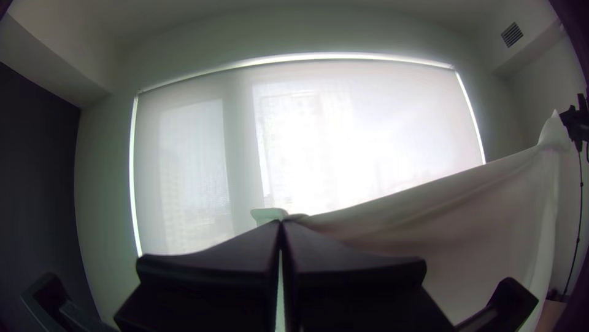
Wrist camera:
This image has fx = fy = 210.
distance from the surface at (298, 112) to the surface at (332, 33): 48.8cm
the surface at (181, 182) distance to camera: 82.4cm
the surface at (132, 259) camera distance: 78.9cm
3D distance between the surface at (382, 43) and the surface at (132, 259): 168.4cm
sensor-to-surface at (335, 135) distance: 83.2cm
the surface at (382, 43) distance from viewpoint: 87.5cm
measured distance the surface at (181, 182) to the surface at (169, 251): 31.3cm
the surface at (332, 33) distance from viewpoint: 88.3cm
